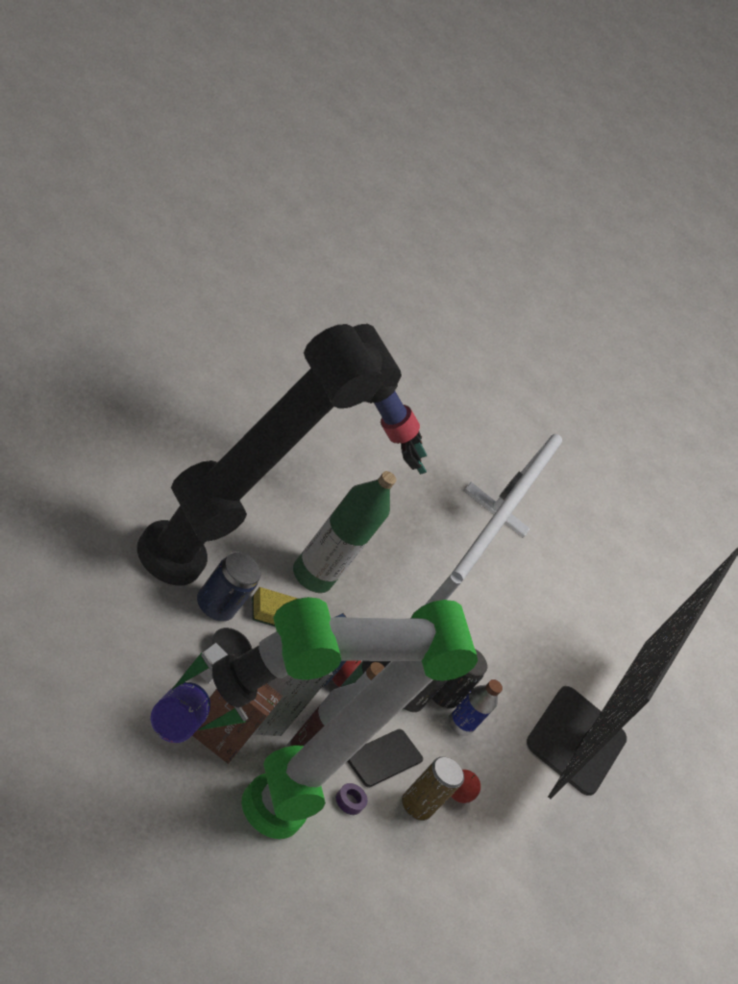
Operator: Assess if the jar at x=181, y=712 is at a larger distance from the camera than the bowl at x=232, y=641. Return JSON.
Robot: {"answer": false}
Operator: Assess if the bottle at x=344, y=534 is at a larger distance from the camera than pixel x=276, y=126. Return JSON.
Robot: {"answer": false}
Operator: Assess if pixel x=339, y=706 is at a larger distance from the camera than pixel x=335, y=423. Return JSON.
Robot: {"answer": false}
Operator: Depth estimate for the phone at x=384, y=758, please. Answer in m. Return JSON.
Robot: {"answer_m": 4.22}
